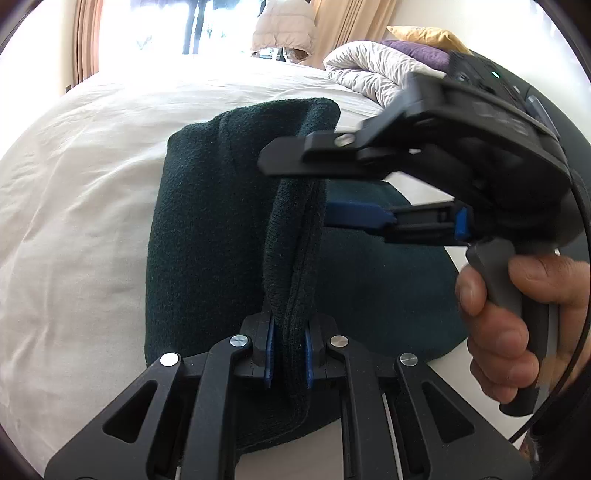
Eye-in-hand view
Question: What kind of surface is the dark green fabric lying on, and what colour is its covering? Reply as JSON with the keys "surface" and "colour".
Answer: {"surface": "bed", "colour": "white"}

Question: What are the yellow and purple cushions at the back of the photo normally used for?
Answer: They are normally used for resting or supporting the head or body.

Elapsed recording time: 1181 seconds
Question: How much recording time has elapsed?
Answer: 1181 seconds

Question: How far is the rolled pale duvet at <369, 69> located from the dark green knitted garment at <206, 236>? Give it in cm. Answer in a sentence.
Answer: The direct distance between the rolled pale duvet at <369, 69> and the dark green knitted garment at <206, 236> works out to 126.2 centimeters.

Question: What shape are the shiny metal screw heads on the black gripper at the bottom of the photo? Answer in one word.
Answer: Round

